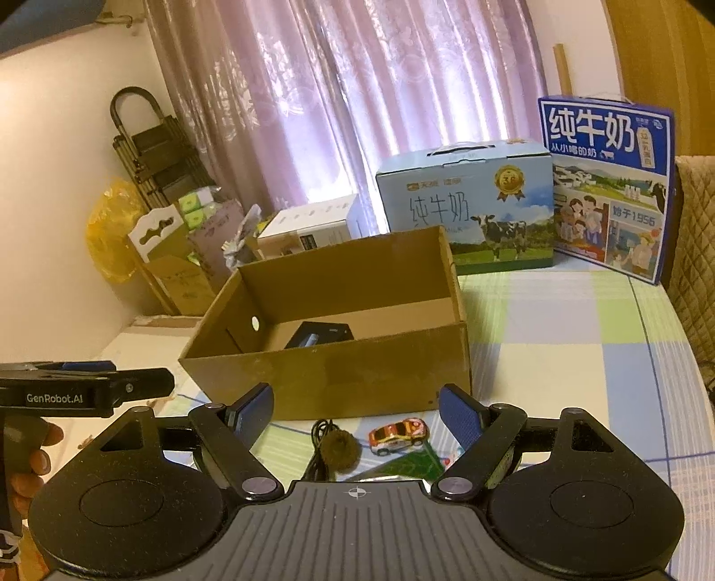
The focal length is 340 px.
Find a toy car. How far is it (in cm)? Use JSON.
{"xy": [408, 432], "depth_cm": 33.5}
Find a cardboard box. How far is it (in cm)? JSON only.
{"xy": [393, 287], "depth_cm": 51.6}
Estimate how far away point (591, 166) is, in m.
0.380
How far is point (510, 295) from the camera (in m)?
0.479
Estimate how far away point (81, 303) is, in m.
1.231
